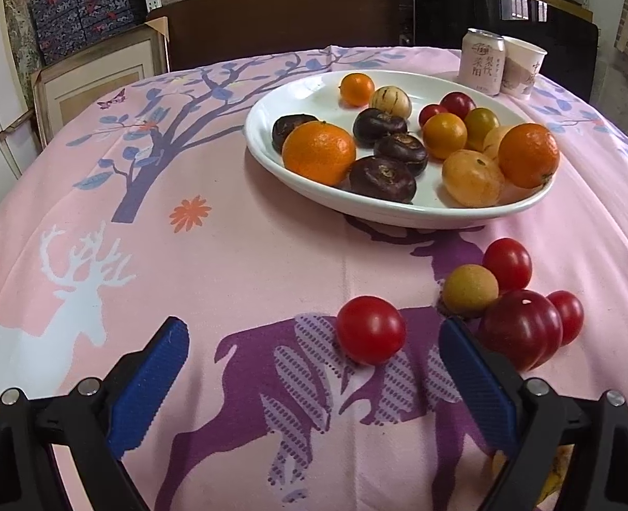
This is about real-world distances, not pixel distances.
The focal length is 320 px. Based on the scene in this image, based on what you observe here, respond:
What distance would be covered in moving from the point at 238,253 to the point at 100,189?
17.3 cm

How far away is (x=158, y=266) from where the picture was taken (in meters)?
0.18

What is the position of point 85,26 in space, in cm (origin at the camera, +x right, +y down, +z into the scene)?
(-92.3, -89.2, 76.4)

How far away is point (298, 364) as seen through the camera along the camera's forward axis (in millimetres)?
141

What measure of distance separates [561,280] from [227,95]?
39.7 cm

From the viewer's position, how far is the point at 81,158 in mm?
286

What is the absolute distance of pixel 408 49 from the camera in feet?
1.59

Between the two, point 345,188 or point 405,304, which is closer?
point 405,304

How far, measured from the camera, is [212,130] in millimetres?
290

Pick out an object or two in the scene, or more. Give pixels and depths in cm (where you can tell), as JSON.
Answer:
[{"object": "dark red plum", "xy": [520, 329], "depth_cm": 10.8}, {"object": "white oval bowl", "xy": [277, 115]}, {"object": "drink can", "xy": [482, 61], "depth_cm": 32.0}, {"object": "red tomato", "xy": [371, 330], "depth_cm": 12.7}, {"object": "tan round fruit", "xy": [471, 290], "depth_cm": 13.6}]

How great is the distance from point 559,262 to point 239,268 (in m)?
0.21

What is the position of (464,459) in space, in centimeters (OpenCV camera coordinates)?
(6.4, 8.9, 10.5)

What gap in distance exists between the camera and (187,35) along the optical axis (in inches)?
33.01

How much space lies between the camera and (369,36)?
913 millimetres

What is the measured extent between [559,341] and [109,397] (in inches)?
6.50

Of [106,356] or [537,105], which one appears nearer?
[106,356]

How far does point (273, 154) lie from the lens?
22.7 centimetres

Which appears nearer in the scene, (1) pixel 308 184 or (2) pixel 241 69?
(1) pixel 308 184
